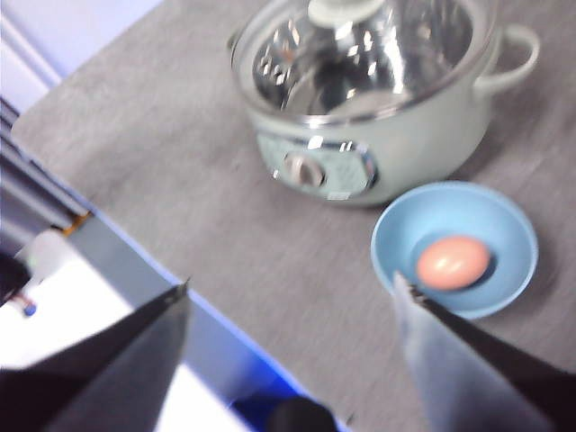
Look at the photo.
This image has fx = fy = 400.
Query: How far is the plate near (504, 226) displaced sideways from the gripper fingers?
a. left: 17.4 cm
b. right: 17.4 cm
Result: b.
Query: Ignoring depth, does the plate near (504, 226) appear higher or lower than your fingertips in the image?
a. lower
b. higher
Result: b.
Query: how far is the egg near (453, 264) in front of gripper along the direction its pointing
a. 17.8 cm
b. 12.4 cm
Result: a.
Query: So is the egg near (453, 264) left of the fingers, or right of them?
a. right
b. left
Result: a.
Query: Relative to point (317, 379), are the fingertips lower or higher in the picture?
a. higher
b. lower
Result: a.
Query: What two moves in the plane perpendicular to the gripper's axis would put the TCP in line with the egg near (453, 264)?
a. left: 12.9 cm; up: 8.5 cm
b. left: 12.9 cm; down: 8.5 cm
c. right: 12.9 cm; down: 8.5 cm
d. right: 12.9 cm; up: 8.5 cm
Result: c.
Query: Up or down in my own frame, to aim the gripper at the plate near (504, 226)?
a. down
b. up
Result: a.
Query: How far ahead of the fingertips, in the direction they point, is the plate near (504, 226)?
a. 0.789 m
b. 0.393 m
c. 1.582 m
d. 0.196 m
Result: d.
